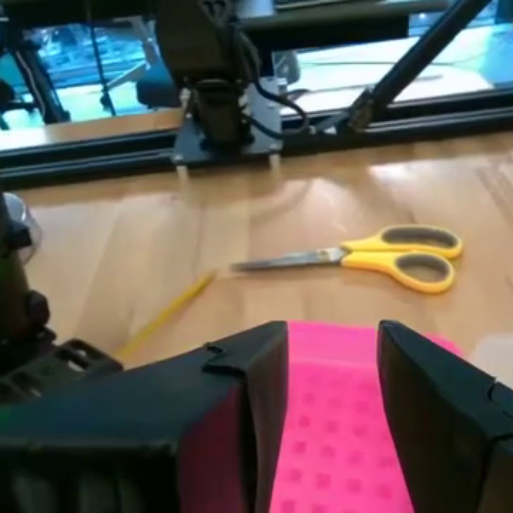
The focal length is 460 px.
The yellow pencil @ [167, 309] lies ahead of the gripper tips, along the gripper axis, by 24 cm.
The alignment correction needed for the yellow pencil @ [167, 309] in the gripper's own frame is 10 cm to the left and 11 cm down.
